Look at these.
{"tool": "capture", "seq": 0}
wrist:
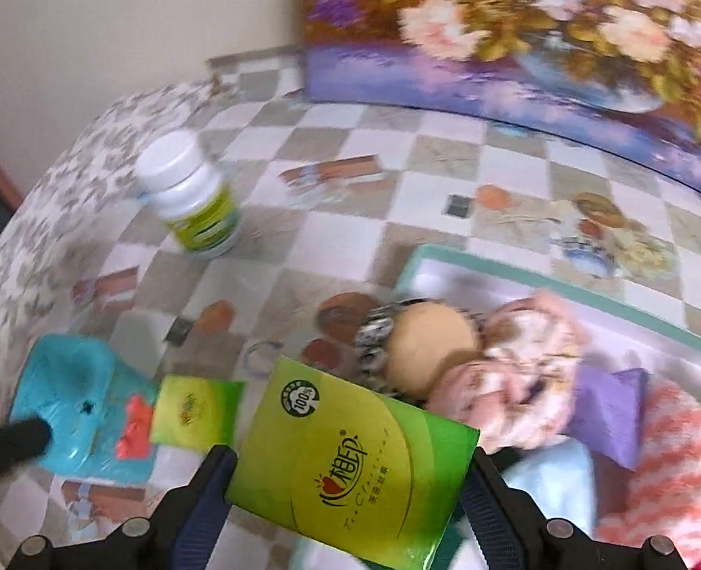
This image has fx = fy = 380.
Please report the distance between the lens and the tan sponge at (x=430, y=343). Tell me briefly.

17.9 cm from the camera.

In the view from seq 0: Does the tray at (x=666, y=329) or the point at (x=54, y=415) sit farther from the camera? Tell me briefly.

The tray at (x=666, y=329), by depth.

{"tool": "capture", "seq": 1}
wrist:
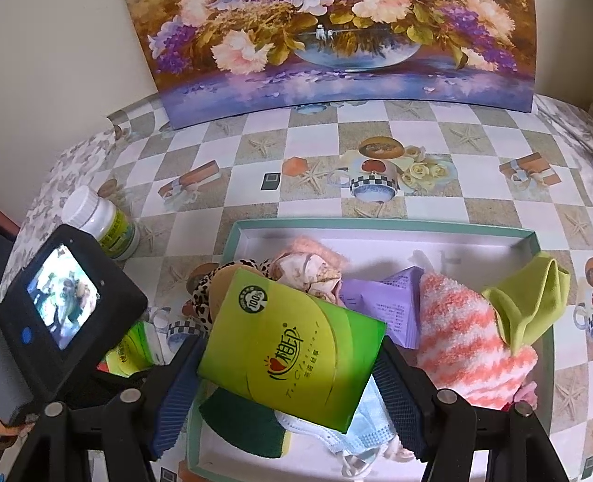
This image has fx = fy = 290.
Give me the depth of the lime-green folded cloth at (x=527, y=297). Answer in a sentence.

The depth is 14.2 cm.

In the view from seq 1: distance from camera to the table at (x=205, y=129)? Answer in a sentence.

I'd estimate 40.9 cm.

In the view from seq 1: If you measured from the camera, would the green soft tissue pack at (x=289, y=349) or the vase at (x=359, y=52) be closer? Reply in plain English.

The green soft tissue pack, by the look of it.

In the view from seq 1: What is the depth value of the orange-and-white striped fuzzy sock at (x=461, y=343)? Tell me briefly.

About 14.7 cm from the camera.

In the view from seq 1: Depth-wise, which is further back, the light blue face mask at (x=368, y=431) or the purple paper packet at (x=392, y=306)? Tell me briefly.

The purple paper packet, by depth.

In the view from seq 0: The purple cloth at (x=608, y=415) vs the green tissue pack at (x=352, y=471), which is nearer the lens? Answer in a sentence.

That's the green tissue pack.

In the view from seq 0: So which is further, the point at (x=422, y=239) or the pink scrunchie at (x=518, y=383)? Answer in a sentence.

The point at (x=422, y=239) is further.

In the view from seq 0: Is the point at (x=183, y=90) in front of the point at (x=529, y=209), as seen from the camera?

no

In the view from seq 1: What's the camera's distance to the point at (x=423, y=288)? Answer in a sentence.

It's 18.6 cm away.

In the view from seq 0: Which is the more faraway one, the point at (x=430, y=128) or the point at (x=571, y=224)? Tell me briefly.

The point at (x=430, y=128), I'd say.

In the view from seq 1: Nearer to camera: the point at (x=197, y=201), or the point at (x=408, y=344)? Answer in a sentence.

The point at (x=408, y=344) is nearer.

